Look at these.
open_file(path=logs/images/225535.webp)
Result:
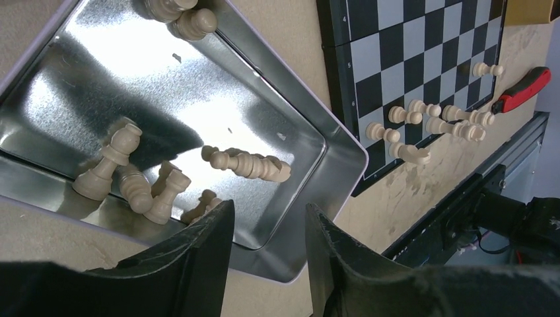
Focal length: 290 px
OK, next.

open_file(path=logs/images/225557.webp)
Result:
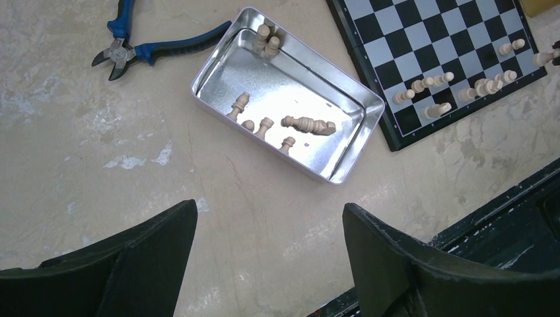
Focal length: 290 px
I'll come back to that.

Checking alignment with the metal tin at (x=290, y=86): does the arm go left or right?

right

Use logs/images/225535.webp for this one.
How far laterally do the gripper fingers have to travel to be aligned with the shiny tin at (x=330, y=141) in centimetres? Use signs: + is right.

+4.8

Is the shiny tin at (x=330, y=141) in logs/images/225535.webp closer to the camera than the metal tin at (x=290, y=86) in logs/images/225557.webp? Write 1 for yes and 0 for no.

1

